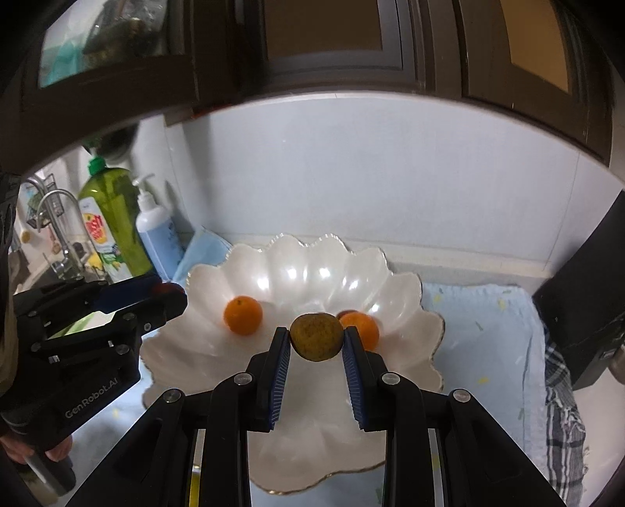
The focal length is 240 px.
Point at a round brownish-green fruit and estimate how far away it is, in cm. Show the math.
Location: (316, 337)
Endpoints: (290, 339), (344, 335)
Size in pixels = sqrt((344 - 290)^2 + (339 - 335)^2) = 54 px
True size: about 2.6 cm
Depth = focal length * true size / size in pixels = 240 * 2.6 / 54 = 11.6 cm
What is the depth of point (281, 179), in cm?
28.6
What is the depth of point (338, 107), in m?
0.216
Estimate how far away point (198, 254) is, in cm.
34.9
